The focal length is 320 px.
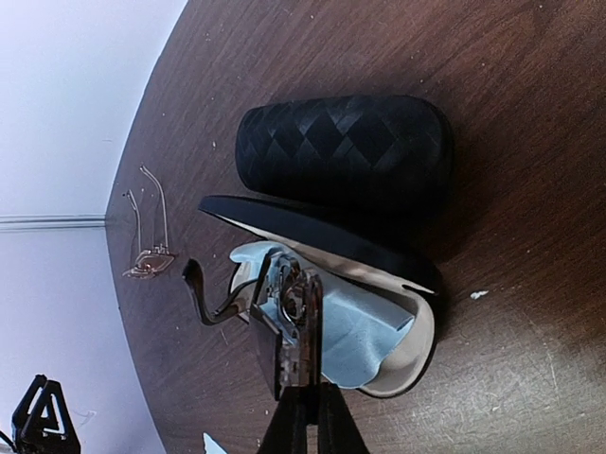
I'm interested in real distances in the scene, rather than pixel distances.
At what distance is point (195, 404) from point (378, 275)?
38.4cm

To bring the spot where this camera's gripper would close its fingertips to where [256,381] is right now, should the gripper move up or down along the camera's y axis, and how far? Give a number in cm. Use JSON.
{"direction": "down", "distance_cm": 9.2}

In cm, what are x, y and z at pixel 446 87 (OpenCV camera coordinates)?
(7.3, -7.3, 14.8)

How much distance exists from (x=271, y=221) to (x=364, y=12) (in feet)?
0.50

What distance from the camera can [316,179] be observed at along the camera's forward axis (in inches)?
6.72

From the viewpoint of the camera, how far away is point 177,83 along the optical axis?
0.39m

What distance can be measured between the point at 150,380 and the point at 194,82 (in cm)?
54.6

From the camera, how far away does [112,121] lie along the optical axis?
0.55 metres

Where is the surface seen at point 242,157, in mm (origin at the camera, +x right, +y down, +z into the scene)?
(-45, -47, 217)

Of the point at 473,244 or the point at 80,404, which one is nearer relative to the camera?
the point at 473,244

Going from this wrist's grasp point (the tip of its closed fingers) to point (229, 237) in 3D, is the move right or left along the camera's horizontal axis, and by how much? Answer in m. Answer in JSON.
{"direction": "left", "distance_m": 0.074}

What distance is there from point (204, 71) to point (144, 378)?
1.973ft

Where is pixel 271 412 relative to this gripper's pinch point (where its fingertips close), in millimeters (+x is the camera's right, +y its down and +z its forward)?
(-35, 118, 167)

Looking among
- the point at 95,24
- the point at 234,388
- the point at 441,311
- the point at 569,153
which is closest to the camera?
the point at 569,153

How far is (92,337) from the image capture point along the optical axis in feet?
2.07

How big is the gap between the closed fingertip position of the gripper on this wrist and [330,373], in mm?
59

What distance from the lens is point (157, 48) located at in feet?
1.51

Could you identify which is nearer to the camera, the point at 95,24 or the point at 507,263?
the point at 507,263

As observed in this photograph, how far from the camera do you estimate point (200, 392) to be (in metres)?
0.36

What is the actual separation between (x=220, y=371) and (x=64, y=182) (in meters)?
0.63

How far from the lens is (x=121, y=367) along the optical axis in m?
0.64

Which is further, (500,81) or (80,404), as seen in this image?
(80,404)

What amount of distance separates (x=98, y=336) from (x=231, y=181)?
0.65 meters

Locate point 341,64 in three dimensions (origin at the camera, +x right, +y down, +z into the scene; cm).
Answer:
(2.3, -10.7, 19.7)

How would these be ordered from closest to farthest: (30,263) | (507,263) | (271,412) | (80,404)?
(507,263)
(271,412)
(80,404)
(30,263)

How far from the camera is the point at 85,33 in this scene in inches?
14.62

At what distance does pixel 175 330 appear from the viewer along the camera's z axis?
0.40 m
